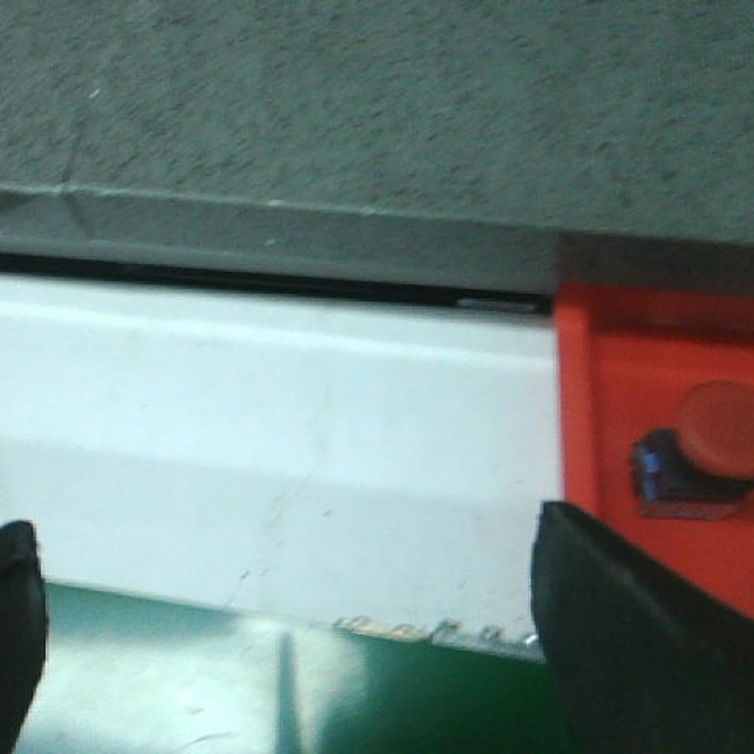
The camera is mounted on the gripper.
If a curtain were drawn across the photo starting from the right edge, would the red button near (732, 428) be hidden before the centre is?
=> yes
Is a small rightward camera yaw a good way to centre the red tray near (635, 346)?
=> yes
If the gripper sweeps from the far right of the camera view to the far left, does it pass the red button near (732, 428) before or after passing its current position?
=> before
